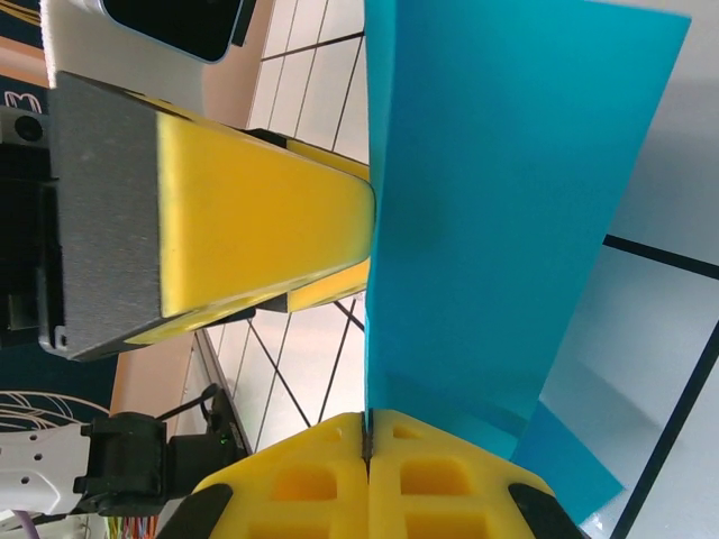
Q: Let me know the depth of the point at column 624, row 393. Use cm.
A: 14.9 cm
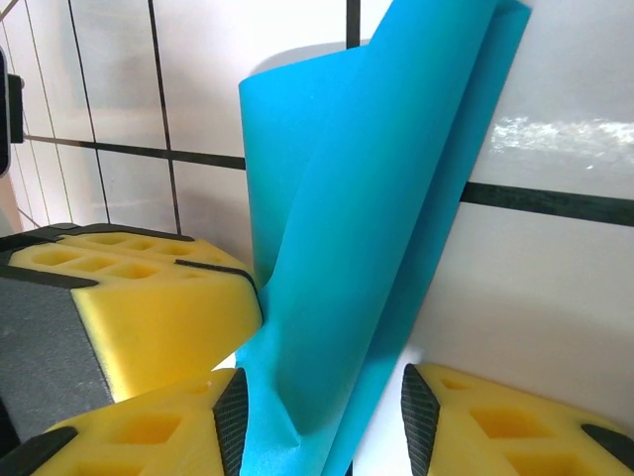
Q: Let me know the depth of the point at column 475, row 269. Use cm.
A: 7.7 cm
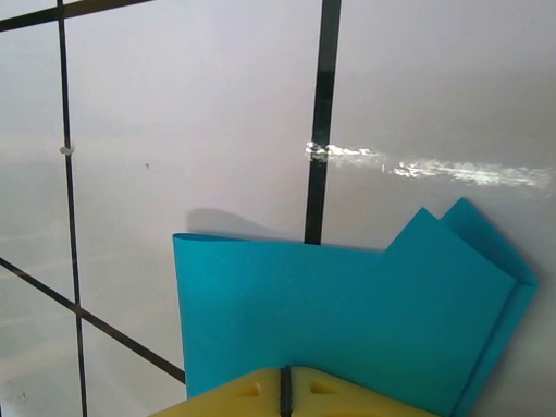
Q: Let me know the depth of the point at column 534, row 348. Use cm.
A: 6.1 cm
